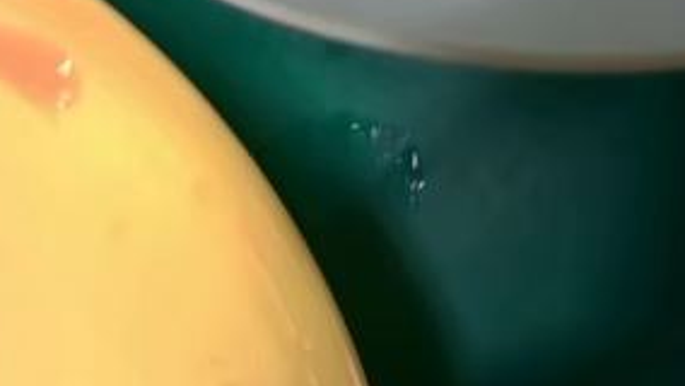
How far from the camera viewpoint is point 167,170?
0.104 m

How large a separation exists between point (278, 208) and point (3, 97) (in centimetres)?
4.0

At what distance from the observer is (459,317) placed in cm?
9.9

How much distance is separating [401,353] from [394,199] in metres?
0.020

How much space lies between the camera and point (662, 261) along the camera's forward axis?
9.1 cm

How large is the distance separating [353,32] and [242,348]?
43mm

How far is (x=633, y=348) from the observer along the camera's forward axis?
0.304 ft

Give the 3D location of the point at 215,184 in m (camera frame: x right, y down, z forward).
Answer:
(-0.016, -0.001, 0.103)

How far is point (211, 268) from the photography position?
10.2cm

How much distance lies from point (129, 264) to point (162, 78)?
2.5 centimetres

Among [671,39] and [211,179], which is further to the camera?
[211,179]

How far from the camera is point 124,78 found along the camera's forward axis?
106mm

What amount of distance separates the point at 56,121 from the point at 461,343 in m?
0.061

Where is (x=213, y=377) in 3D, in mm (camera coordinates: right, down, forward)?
(-17, 24, 102)

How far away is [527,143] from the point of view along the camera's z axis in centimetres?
9.5

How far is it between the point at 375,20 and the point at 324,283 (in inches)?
1.39

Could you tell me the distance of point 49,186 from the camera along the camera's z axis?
0.352 feet

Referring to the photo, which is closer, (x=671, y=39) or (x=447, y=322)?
(x=671, y=39)

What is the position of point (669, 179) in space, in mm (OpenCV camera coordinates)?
(38, -2, 90)

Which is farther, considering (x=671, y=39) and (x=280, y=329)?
(x=280, y=329)

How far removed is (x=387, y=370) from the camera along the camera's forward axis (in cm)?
10.2
